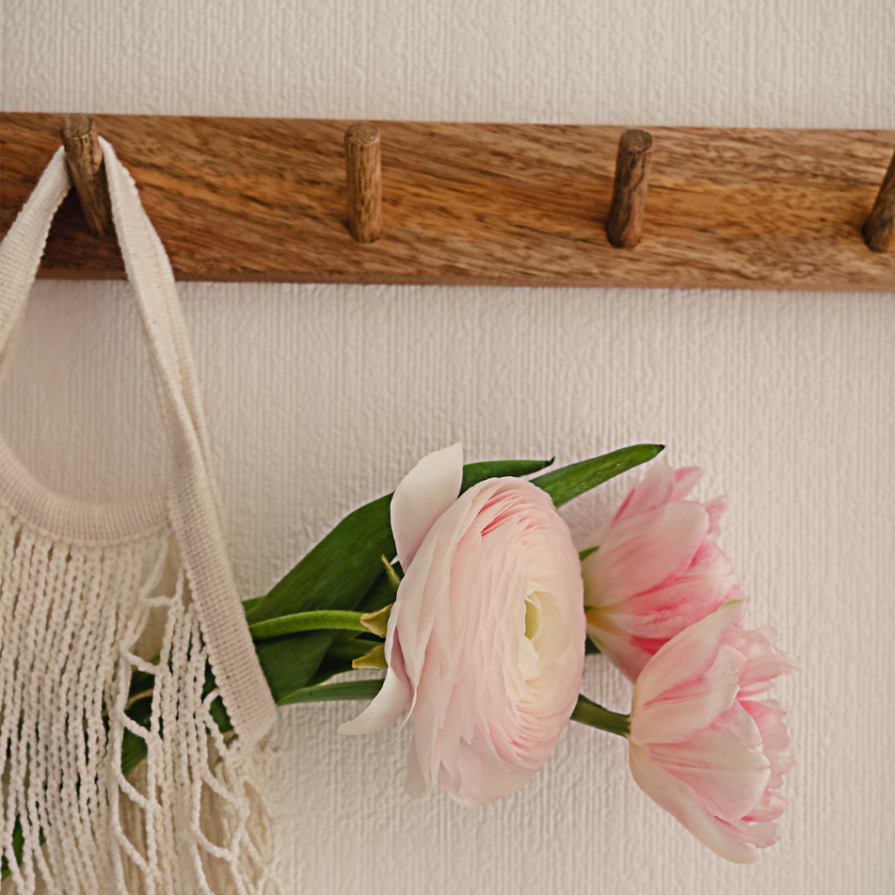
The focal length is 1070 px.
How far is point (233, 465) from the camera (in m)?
0.38
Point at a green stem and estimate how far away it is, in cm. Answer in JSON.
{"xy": [308, 623], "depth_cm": 31.4}
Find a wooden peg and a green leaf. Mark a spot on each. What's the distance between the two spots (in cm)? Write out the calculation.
Wooden peg: pixel (87, 172), depth: about 33.3 cm
Green leaf: pixel (357, 554), depth: about 32.3 cm
Offset in the image plane: about 14.5 cm
Depth offset = 33.3 - 32.3 = 1.0 cm
Straight-line distance = sqrt(offset in the image plane^2 + depth offset^2) = sqrt(14.5^2 + 1.0^2) = 14.5 cm
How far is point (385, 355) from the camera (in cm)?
37.9
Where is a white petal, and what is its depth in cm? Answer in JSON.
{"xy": [424, 498], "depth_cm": 29.8}
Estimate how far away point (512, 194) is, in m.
0.36
